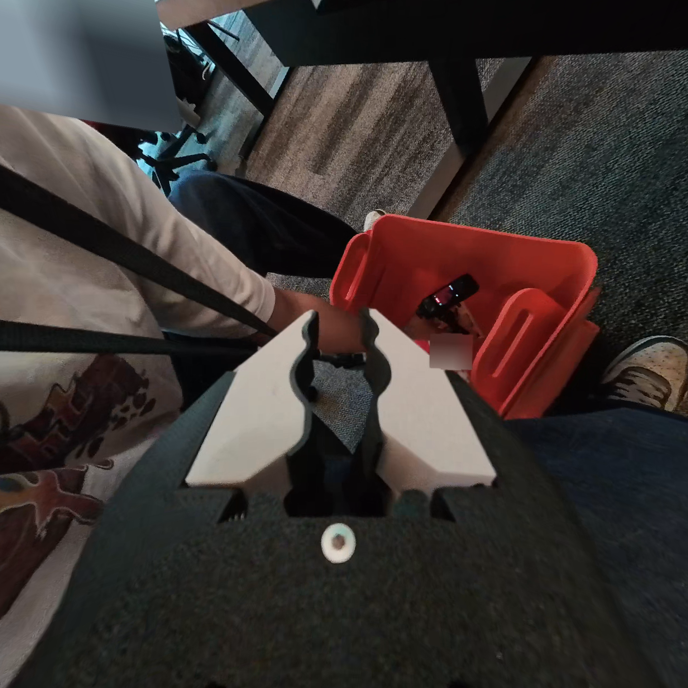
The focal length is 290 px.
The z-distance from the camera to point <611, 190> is 0.621 meters.
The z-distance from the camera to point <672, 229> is 0.554 meters.
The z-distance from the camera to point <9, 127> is 0.157 meters.
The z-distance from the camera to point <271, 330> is 0.306 meters.
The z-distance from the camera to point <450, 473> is 0.064 meters.
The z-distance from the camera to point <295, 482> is 0.075 meters.
